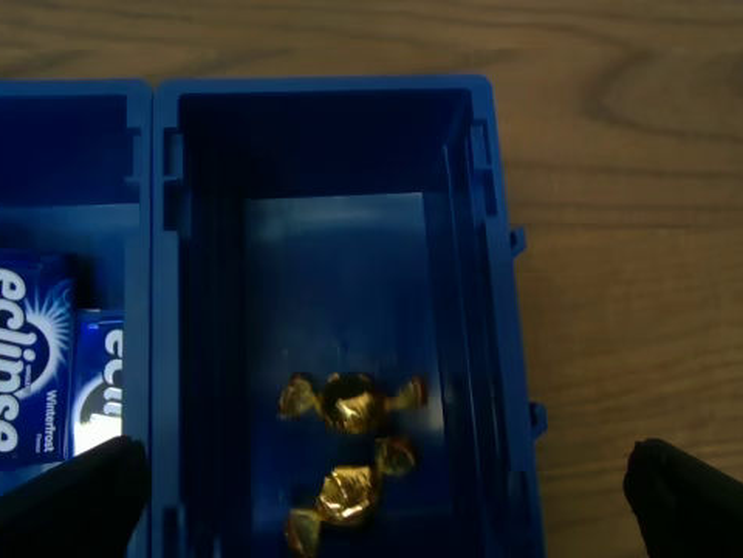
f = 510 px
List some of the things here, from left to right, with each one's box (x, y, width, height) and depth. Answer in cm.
blue mint box: [70, 310, 54, 146], 17.8 cm
gold wrapped candy: [279, 374, 148, 60], 19.7 cm
gold wrapped candy: [285, 437, 131, 121], 19.1 cm

